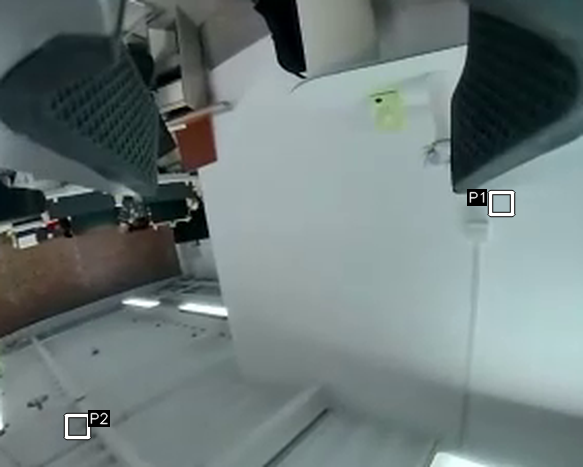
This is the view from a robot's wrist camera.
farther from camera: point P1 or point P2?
point P2
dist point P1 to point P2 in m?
3.4
